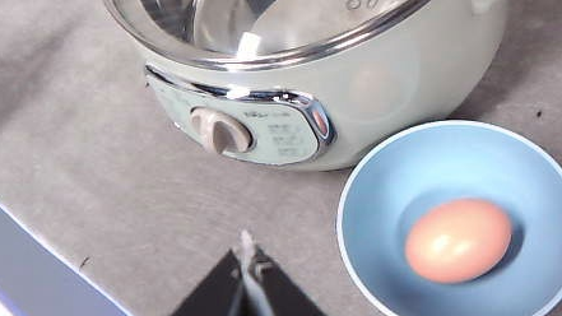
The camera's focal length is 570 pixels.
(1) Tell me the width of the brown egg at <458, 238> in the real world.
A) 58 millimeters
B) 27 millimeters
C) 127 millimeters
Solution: A) 58 millimeters
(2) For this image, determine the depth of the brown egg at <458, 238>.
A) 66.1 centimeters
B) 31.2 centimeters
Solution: B) 31.2 centimeters
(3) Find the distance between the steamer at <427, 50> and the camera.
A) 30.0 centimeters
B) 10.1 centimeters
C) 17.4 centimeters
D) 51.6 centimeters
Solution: A) 30.0 centimeters
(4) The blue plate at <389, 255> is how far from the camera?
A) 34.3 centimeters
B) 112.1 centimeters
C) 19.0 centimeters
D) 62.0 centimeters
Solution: A) 34.3 centimeters
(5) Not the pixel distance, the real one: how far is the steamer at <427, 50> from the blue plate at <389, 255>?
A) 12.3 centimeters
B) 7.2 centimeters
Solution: A) 12.3 centimeters
